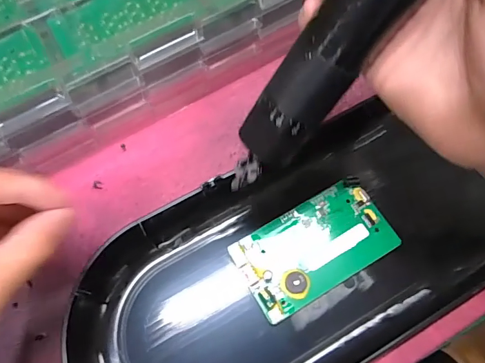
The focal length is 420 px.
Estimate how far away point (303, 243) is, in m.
0.287
